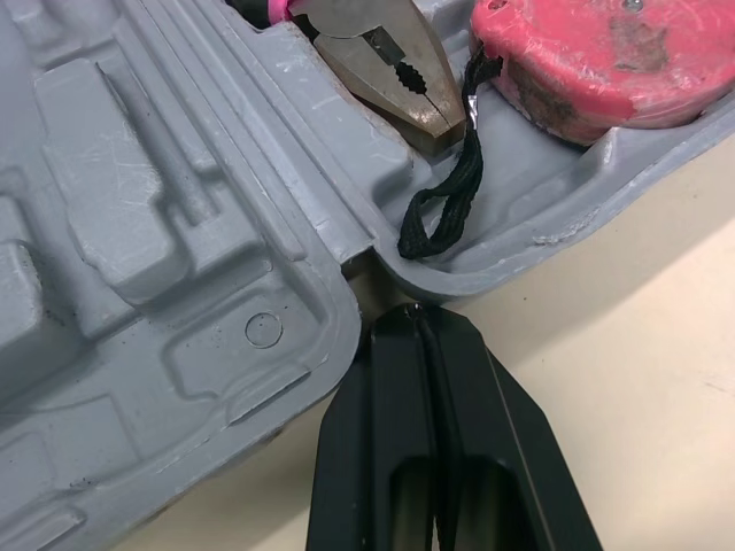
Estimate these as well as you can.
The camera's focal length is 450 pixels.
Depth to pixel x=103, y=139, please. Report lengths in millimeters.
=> roughly 103 millimeters
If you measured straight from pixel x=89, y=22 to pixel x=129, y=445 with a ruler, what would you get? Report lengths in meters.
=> roughly 0.113 meters
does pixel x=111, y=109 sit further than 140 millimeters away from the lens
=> no
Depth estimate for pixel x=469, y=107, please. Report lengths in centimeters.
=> roughly 10.6 centimeters
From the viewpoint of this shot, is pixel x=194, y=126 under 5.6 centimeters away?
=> no
